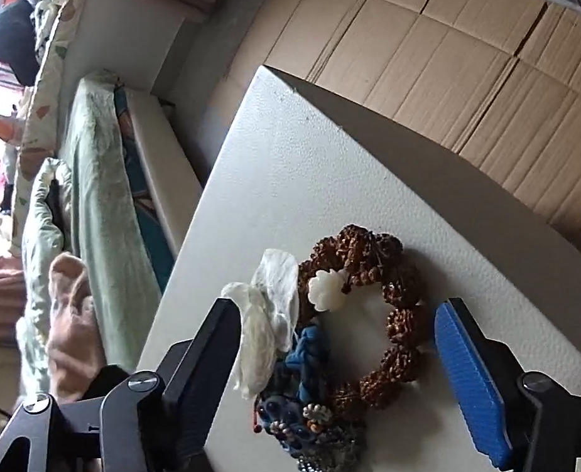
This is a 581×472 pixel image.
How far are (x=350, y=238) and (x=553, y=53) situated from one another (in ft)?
1.813

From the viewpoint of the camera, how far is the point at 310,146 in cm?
21.9

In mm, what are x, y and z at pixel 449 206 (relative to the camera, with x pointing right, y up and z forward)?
(75, 14, 172)

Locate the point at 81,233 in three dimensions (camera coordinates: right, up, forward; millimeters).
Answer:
(-486, -1, 804)

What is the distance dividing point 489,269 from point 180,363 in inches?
4.43

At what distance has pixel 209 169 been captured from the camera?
125.9 cm

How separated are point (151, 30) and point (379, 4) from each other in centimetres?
111.4

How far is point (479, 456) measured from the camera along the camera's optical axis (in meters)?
0.128

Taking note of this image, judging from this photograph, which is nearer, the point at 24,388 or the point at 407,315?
the point at 407,315

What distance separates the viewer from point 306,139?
0.730 ft

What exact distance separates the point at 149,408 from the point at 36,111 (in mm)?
1814

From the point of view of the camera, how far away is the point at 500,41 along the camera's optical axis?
0.525m

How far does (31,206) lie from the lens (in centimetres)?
96.0

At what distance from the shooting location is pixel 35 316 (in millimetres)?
924

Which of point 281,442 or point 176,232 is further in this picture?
point 176,232

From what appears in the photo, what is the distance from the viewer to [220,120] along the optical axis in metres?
1.241

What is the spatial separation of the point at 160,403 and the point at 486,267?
121mm

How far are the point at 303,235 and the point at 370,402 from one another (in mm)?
102

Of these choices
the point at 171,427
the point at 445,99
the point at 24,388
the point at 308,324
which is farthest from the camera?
the point at 24,388

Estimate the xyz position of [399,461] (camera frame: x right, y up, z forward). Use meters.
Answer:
(0.049, -0.111, 0.161)

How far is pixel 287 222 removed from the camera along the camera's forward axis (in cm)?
23.3

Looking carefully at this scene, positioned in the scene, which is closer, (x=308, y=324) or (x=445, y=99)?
(x=308, y=324)

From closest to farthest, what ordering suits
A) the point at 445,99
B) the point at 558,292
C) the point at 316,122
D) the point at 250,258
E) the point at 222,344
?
the point at 222,344, the point at 558,292, the point at 316,122, the point at 250,258, the point at 445,99
